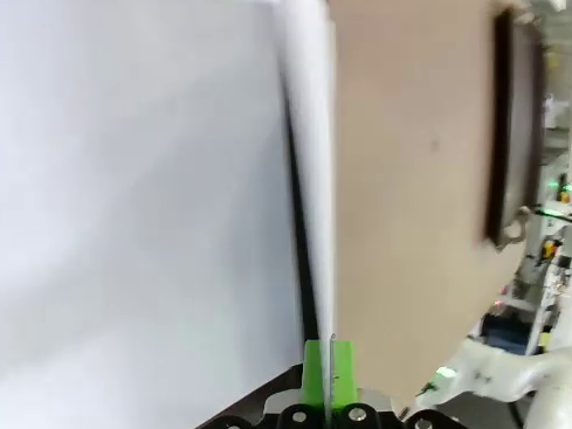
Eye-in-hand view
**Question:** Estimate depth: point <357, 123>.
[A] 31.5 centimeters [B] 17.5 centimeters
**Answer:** A

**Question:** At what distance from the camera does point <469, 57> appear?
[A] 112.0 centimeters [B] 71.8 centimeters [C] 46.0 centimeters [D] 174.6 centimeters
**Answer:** C

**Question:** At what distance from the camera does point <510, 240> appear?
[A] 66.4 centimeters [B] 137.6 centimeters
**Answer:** A

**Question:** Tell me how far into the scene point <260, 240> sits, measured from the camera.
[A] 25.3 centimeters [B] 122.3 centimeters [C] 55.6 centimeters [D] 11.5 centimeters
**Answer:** A

